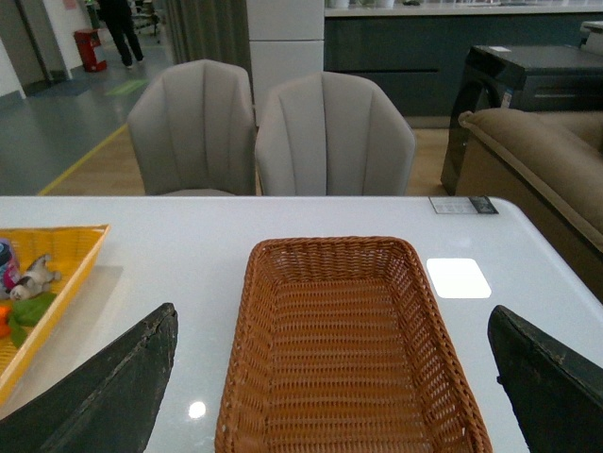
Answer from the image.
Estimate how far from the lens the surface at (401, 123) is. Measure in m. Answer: Around 1.01 metres.
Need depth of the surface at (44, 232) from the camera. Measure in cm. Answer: Around 62 centimetres.
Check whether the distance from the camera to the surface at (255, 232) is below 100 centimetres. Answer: Yep.
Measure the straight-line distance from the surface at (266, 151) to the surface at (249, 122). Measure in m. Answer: Around 0.24 metres.
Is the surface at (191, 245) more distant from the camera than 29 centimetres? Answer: Yep.
